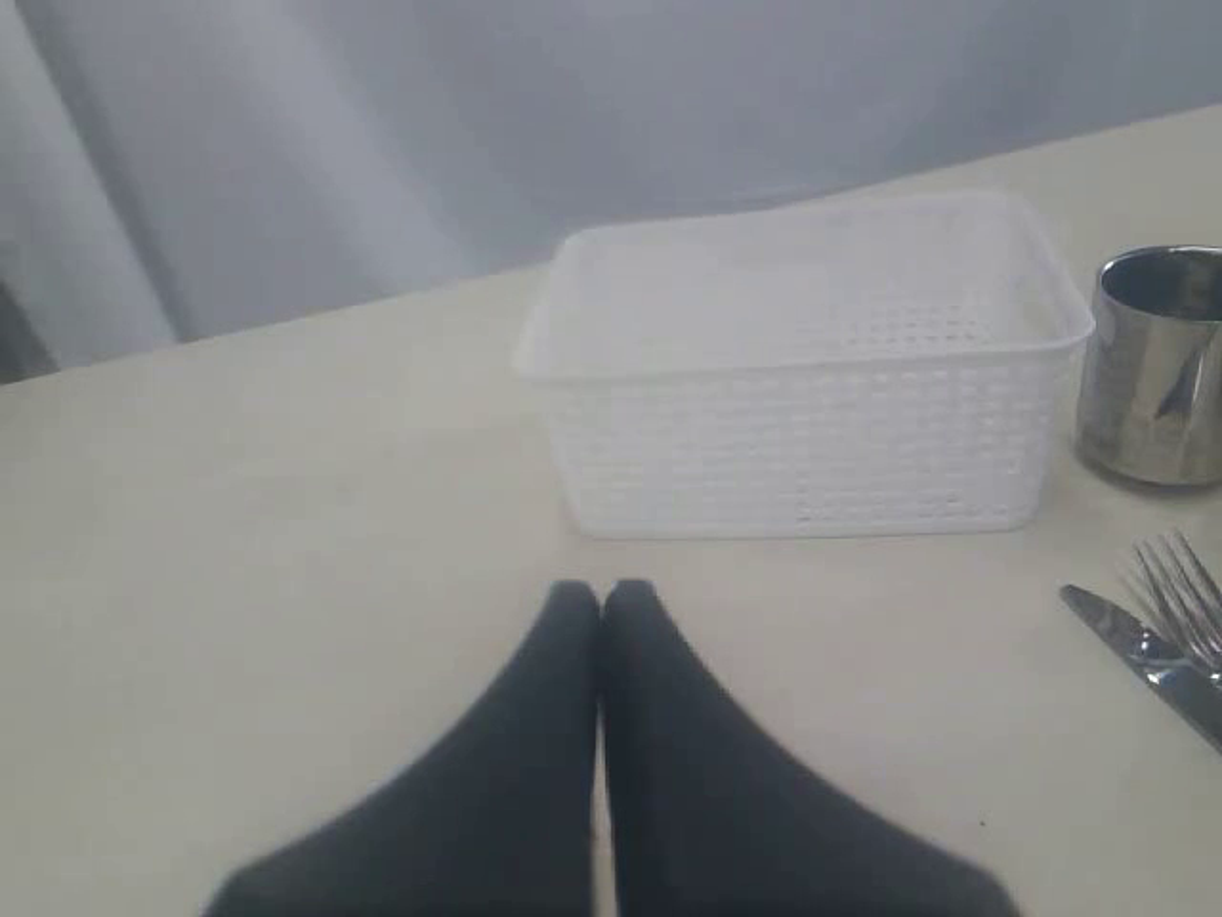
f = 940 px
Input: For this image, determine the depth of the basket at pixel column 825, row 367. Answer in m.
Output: approx. 0.341 m
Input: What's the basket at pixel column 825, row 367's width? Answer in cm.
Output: approx. 19.1 cm
